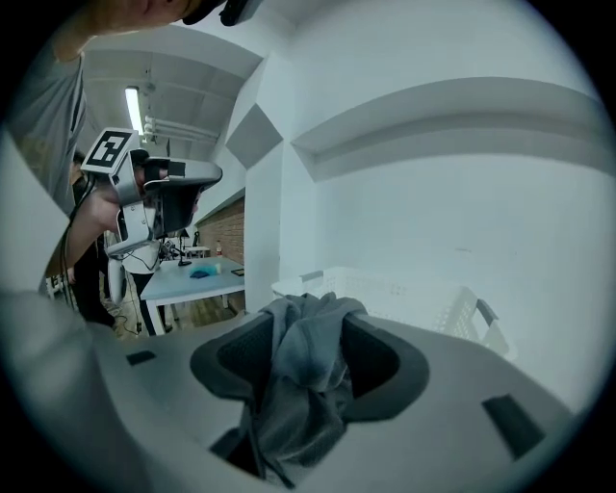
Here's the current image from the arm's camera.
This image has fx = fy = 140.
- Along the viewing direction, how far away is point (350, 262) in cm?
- 56.1 cm
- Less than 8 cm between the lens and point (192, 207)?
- No
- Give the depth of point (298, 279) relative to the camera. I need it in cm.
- 31.7 cm
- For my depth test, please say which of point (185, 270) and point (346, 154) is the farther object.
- Point (185, 270)
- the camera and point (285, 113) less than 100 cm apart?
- Yes
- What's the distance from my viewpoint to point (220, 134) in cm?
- 196.3 cm
